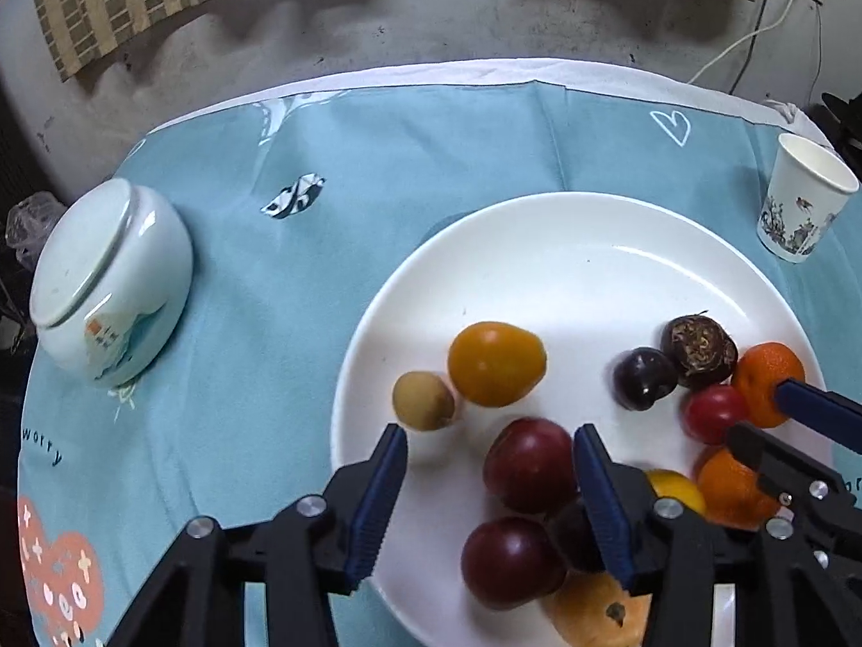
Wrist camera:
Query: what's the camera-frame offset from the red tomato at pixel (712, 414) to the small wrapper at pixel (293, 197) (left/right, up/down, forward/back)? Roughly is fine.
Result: Left: 24 cm, then up: 13 cm, then forward: 8 cm.
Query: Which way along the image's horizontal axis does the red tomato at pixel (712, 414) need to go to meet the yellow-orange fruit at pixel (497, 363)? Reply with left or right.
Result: Left.
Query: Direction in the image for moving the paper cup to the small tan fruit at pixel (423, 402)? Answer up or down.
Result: Down.
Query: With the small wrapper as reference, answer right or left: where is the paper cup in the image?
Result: Right.
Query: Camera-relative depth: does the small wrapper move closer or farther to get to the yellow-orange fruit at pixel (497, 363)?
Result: Closer.
